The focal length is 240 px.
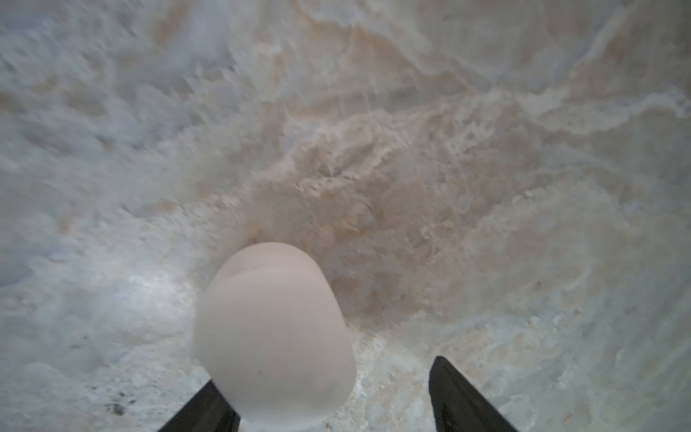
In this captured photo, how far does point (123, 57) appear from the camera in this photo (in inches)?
2.48

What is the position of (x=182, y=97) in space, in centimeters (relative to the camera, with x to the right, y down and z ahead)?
(-4.3, -3.5, 6.8)

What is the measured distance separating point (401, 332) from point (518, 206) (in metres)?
0.07

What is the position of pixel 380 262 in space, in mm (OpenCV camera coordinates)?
(18, 13, 97)

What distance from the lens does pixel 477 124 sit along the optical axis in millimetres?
88

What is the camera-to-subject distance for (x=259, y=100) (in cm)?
7.2

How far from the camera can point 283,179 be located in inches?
3.16

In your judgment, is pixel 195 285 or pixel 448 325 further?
pixel 448 325

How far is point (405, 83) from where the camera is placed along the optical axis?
0.08 m

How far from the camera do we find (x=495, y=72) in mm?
84

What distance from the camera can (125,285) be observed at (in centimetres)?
8.0

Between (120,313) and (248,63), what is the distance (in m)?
0.09

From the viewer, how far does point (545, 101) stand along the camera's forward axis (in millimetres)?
91

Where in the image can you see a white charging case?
(273, 336)

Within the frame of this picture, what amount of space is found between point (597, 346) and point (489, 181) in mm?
141

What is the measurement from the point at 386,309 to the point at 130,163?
10.2 centimetres

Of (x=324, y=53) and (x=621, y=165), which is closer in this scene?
(x=324, y=53)
